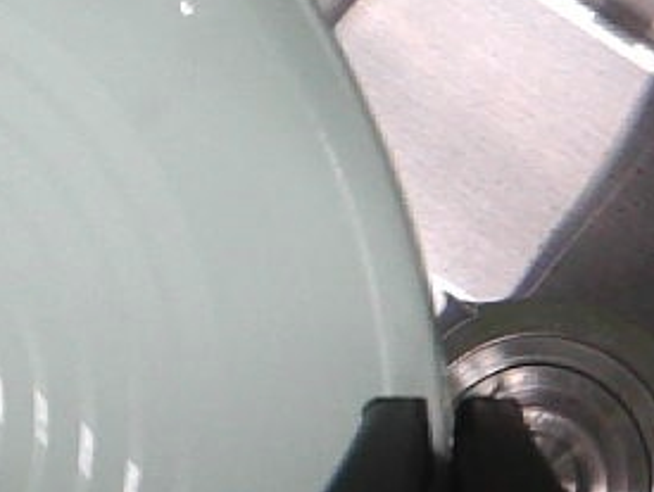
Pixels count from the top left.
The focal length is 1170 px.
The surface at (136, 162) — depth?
149 mm

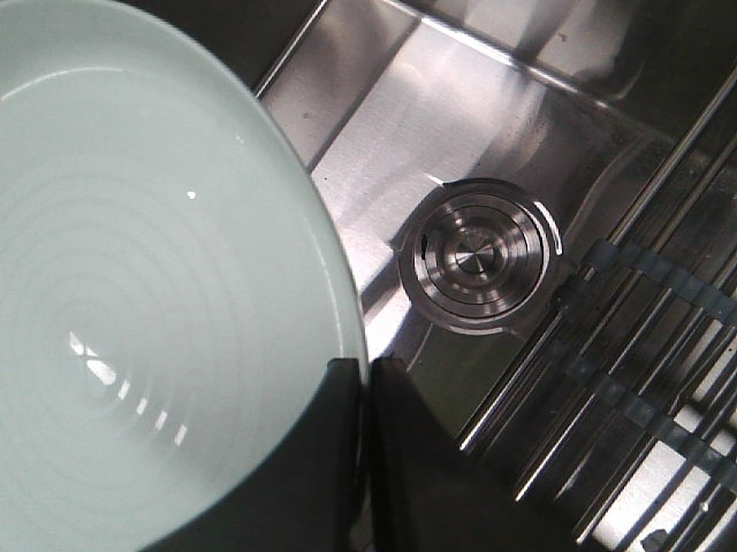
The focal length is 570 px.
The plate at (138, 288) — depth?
148 mm

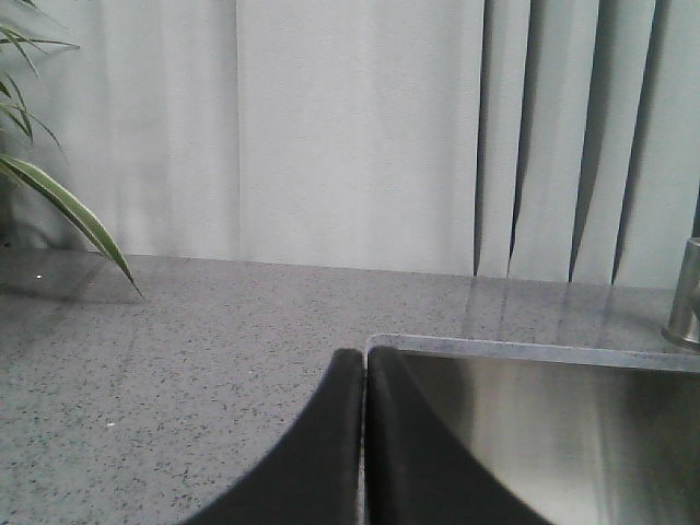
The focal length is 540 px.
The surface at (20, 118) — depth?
609 mm

